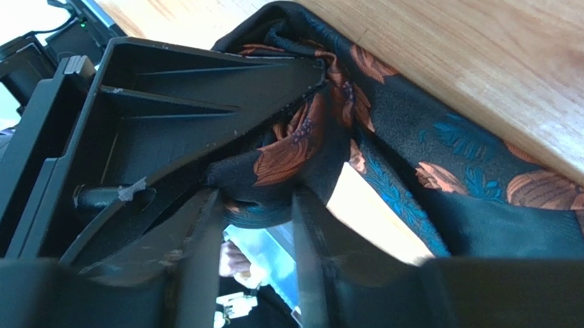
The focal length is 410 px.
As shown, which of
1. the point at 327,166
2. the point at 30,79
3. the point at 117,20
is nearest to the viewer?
the point at 327,166

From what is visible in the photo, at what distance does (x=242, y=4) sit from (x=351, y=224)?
15.0cm

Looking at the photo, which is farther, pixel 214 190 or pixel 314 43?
pixel 314 43

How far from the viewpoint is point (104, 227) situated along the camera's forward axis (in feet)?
0.396

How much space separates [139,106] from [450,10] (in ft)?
0.349

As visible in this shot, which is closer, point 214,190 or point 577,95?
point 577,95

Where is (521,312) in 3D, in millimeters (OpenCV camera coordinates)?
(18, 11, 34)

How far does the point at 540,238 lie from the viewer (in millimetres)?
126

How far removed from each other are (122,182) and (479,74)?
0.376 feet

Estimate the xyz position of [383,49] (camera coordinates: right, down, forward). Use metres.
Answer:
(0.029, -0.037, 0.133)

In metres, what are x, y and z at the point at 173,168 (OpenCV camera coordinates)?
(-0.038, 0.001, 0.129)

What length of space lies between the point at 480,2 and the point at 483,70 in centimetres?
1.9

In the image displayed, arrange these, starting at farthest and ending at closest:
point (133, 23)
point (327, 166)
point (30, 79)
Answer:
1. point (30, 79)
2. point (133, 23)
3. point (327, 166)

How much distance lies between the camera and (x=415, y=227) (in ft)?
0.553

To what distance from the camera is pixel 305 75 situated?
0.479 feet

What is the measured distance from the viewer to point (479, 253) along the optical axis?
14.8cm

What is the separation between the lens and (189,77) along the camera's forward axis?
0.154 meters

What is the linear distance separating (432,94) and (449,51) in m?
0.019

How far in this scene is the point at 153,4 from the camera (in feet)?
0.946

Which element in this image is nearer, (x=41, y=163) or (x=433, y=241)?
(x=41, y=163)

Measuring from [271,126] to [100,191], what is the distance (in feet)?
0.198

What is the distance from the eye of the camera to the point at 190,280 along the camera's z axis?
0.073m

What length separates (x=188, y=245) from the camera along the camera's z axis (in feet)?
0.283
